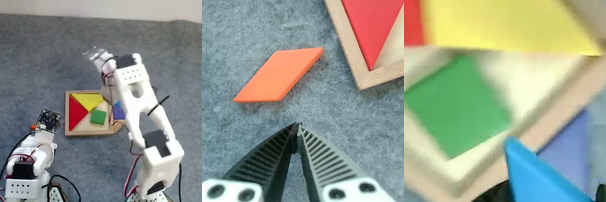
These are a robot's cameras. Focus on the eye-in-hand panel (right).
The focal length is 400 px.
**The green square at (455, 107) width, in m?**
I'd say 0.035 meters.

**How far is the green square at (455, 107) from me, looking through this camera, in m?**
Approximately 0.166 meters.

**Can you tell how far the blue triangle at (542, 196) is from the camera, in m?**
About 0.115 meters from the camera.

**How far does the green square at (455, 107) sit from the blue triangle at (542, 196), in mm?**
Just about 70 millimeters.

